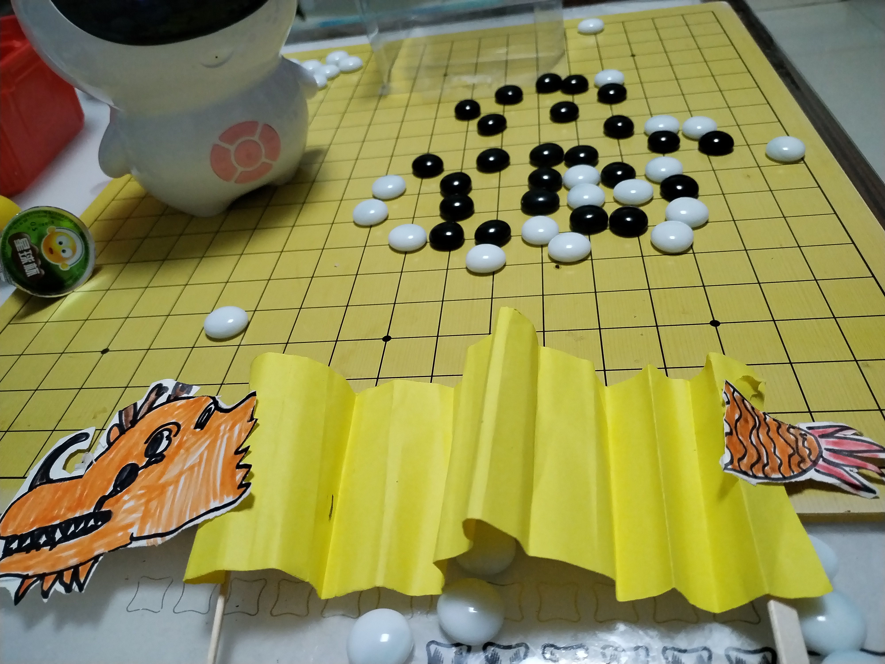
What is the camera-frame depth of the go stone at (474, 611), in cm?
19.9
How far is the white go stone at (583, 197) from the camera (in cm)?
34.7
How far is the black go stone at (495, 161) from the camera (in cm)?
39.6
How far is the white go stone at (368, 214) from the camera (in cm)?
36.7
